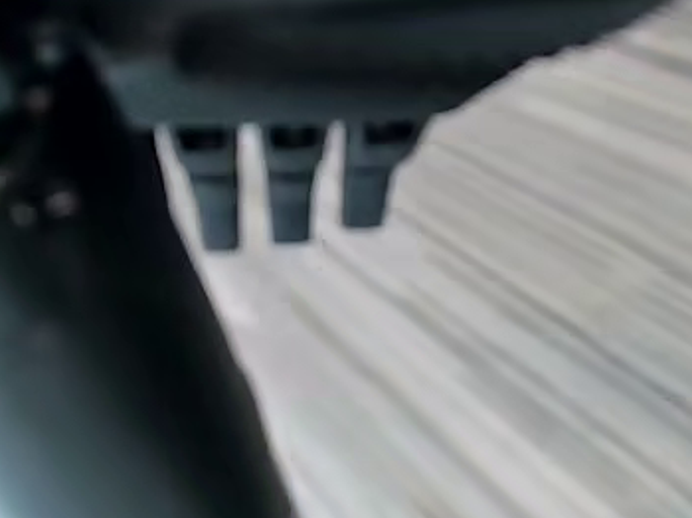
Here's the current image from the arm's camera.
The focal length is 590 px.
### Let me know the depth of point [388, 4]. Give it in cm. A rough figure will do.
6 cm

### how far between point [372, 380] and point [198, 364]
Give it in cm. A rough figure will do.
70 cm

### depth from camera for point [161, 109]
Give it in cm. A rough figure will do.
8 cm

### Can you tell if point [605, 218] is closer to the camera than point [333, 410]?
yes

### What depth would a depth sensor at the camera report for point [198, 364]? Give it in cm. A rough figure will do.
6 cm

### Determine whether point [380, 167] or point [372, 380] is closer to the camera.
point [380, 167]

